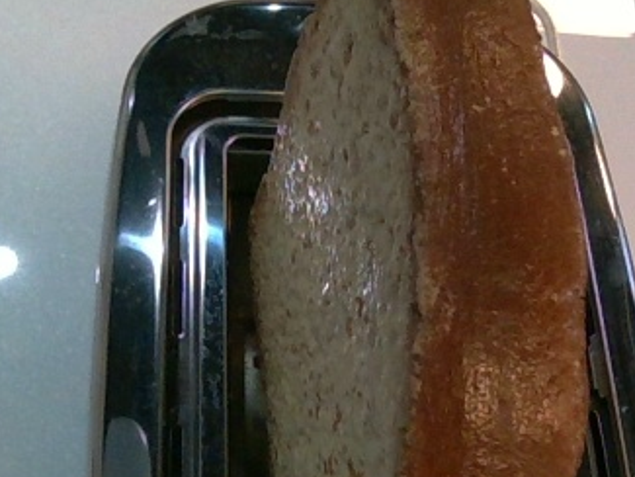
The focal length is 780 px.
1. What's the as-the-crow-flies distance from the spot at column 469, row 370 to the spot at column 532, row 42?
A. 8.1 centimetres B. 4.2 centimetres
B
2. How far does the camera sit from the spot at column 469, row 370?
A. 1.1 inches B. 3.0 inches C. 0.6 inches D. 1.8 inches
B
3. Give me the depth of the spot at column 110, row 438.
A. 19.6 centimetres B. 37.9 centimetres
A
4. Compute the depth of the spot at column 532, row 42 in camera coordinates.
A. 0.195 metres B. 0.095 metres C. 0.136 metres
B
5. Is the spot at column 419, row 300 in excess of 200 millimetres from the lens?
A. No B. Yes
A
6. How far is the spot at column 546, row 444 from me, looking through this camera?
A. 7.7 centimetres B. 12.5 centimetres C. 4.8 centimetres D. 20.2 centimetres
A
